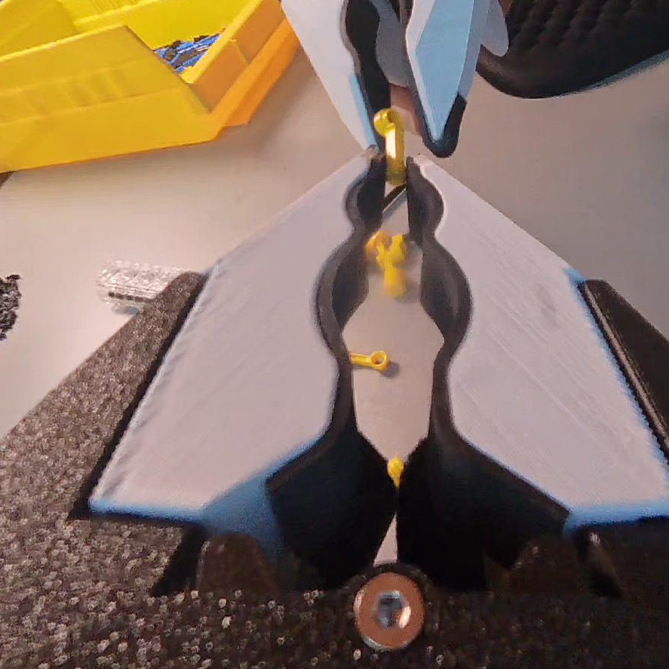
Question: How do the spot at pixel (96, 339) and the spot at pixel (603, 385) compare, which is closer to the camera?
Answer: The spot at pixel (603, 385)

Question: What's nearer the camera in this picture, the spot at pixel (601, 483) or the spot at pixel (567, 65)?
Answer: The spot at pixel (601, 483)

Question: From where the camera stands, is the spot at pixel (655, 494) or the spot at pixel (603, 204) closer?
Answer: The spot at pixel (655, 494)

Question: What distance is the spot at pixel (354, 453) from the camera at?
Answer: Around 8.4 cm

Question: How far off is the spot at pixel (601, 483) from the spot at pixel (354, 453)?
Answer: Around 3.1 cm

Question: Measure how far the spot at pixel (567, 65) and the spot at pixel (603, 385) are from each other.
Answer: Around 29.4 cm

